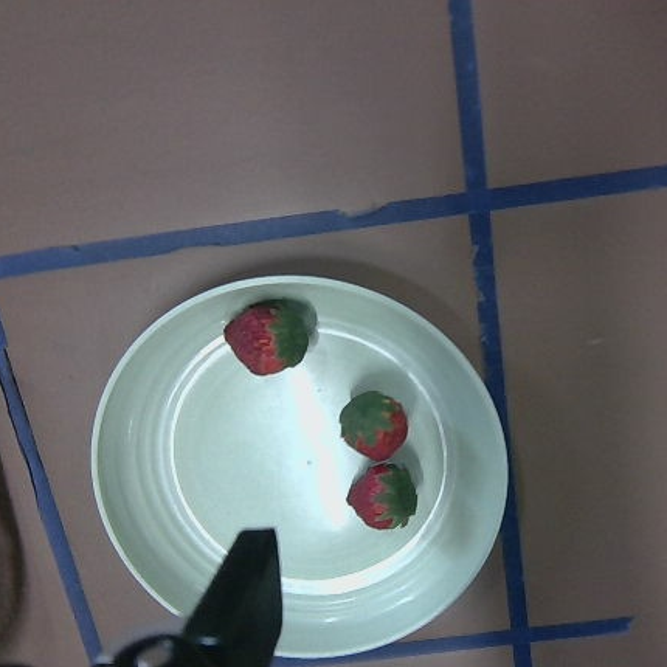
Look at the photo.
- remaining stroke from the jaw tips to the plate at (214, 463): 7.6 inches
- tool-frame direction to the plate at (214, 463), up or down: Down
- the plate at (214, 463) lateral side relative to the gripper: Left
